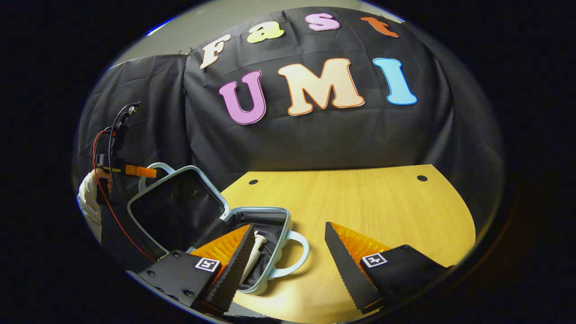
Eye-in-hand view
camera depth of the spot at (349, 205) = 467 millimetres
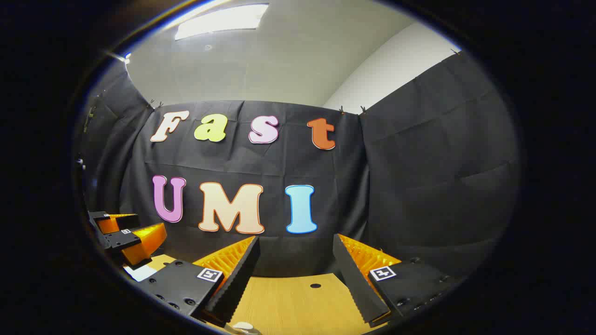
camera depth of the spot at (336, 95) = 2022 millimetres
